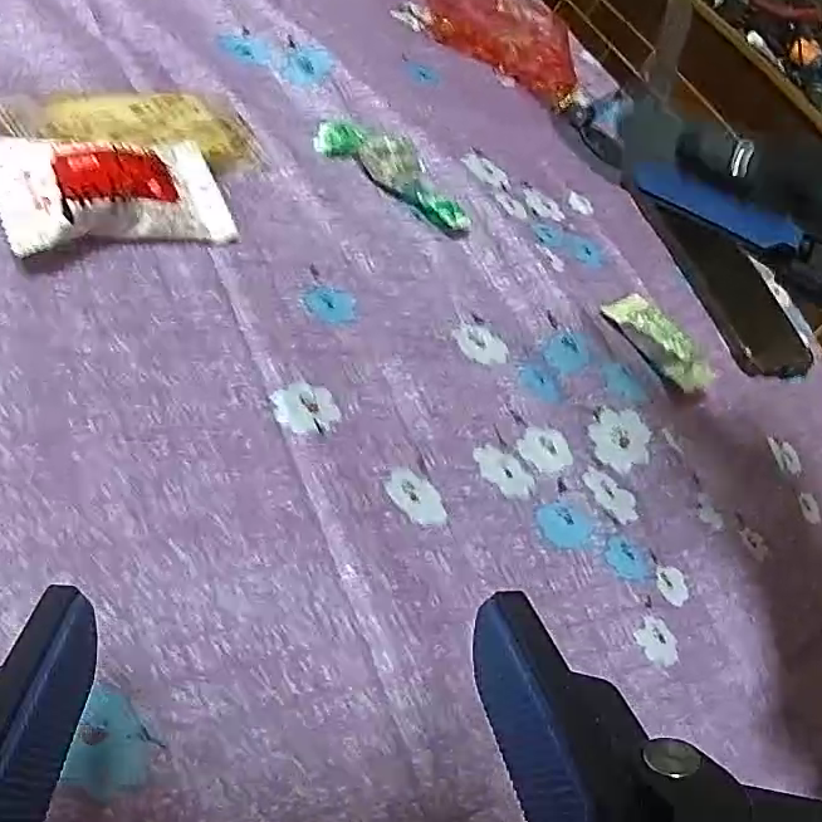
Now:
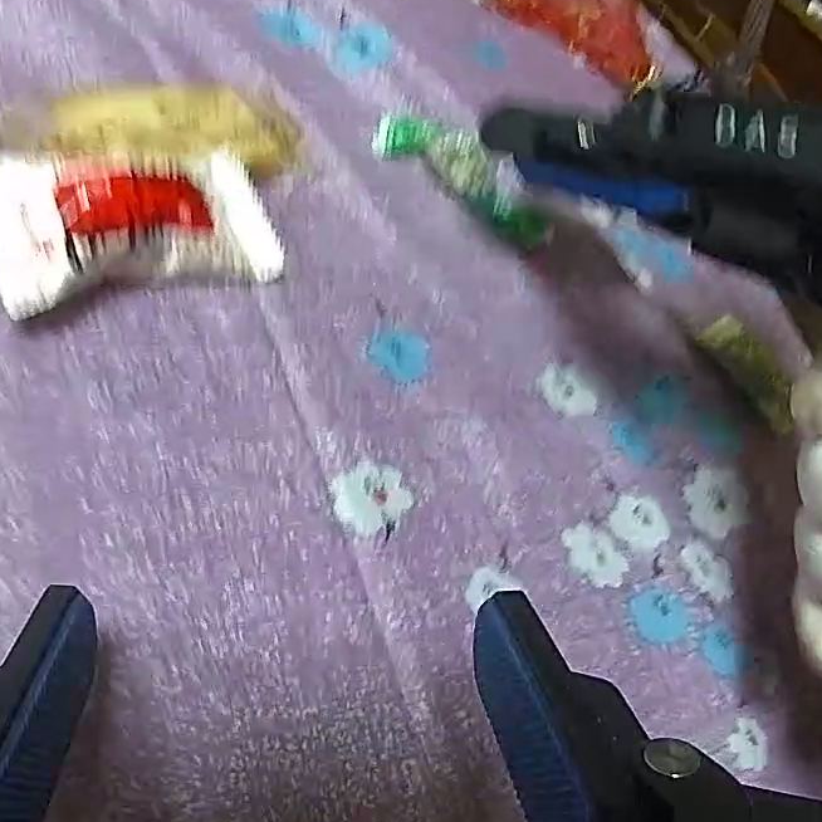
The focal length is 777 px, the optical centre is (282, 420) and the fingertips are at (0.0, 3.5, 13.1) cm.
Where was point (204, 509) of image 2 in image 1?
[168, 407]
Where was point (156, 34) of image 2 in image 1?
[130, 49]
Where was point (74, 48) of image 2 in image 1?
[62, 57]
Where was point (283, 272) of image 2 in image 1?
[234, 237]
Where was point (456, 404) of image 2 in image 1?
[379, 345]
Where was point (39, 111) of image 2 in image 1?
[34, 106]
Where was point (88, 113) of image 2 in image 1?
[75, 109]
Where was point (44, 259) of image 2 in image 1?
[44, 212]
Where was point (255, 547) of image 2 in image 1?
[209, 436]
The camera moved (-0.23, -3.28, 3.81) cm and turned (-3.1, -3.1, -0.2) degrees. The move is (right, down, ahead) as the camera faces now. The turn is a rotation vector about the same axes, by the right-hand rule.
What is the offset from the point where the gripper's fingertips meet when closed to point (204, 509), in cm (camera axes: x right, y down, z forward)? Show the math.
In image 1: (168, 407)
Lens distortion: small
Without the rotation = (168, 407) rotated by (3.1, 3.1, 0.2) degrees = (211, 365)
Disparity in y = 365 - 509 = -144 px
Pixels from centre = 365 - 420 = -55 px
Depth = (focal length * move down - pixels from centre * move ahead) / disparity = (777 * (-3.28) - (-55) * 3.81) / (-144) = (-2548.56 - (-209.55)) / (-144) = -2339.01 / (-144) = 16.2 cm
Right of the camera = (x - centre x) * depth / focal length = (204 - 282) * 16.2 / 777 = -1.6 cm
Down from the camera = (y - centre y) * depth / focal length = (509 - 420) * 16.2 / 777 = 1.9 cm
Offset = (right, down, depth) - fingertips = (-1.6, 1.9, 16.2) - (0.0, 3.5, 13.1) = (-1.6, -1.6, 3.1) cm
Between the fingers? no
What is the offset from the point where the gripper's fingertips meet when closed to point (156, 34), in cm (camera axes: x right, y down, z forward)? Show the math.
In image 1: (130, 49)
Lens distortion: too large to triangulate
Depth by eye: about 24.8 cm
Right of the camera: about -4.4 cm
Down from the camera: about -13.7 cm
Offset = (right, down, depth) - fingertips = (-4.4, -13.7, 24.8) - (0.0, 3.5, 13.1) = (-4.4, -17.2, 11.7) cm
Between the fingers? no
